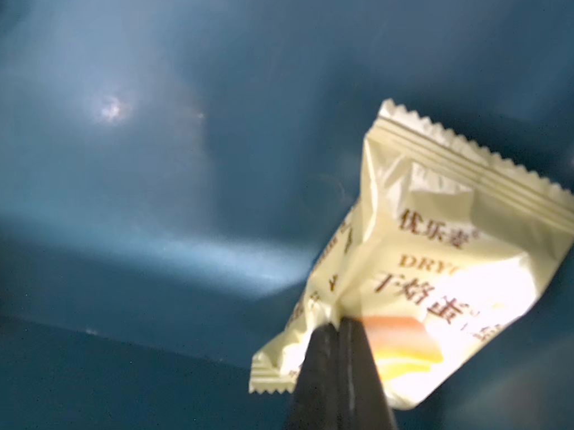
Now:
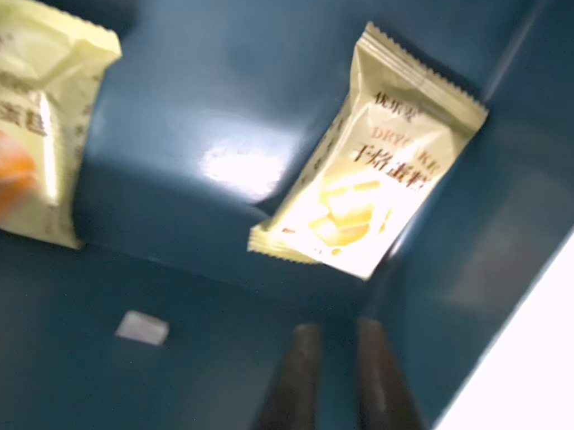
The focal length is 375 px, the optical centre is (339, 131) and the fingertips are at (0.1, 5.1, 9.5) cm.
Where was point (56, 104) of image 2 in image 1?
out of view
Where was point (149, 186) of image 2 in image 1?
[70, 250]
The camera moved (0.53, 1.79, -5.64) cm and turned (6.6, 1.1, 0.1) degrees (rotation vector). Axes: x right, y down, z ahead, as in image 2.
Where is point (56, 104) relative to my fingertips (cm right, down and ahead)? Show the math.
Match in image 1: out of view, so can't triangulate
Depth ≈ 12.0 cm
Right of the camera = (x - centre x) * depth / focal length = (56 - 339) * 12.0 / 375 = -9.1 cm
Down from the camera = (y - centre y) * depth / focal length = (104 - 131) * 12.0 / 375 = -0.9 cm
From the fingertips = (right, down, depth) - fingertips = (-9.1, -0.9, 12.0) - (0.1, 5.1, 9.5) = (-9.2, -6.0, 2.5) cm
Between the fingers? no
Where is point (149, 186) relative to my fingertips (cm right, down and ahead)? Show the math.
Match in image 1: (70, 250)
Lens distortion: small
Corrected for the turn = (70, 250) rotated by (-6.6, -1.1, -0.1) degrees = (47, 302)
Parallax in y = 302 - 186 = 116 px
Pixels from centre = 302 - 131 = 171 px
Depth = (focal length * move down - pixels from centre * move ahead) / parallax = (375 * 1.79 - 171 * (-5.64)) / 116 = (671.25 - (-964.44)) / 116 = 1635.69 / 116 = 14.1 cm
Right of the camera ≈ -7.1 cm
Down from the camera ≈ 1.9 cm
From the fingertips = (right, down, depth) - fingertips = (-7.1, 1.9, 14.1) - (0.1, 5.1, 9.5) = (-7.2, -3.2, 4.6) cm
Between the fingers? no
